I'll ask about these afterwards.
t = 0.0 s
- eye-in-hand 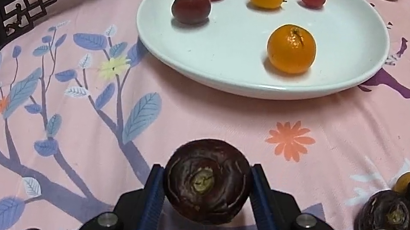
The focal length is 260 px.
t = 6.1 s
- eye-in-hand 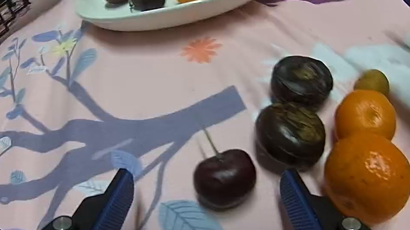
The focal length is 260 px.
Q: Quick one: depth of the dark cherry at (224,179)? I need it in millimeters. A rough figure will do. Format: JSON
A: {"value_mm": 118}
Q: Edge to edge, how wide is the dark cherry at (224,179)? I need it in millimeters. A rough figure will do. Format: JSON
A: {"value_mm": 31}
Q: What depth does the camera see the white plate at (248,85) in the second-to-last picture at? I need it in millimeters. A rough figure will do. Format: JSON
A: {"value_mm": 166}
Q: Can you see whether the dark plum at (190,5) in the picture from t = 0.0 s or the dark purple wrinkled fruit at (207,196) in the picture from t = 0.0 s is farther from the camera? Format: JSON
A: {"value": "dark plum"}
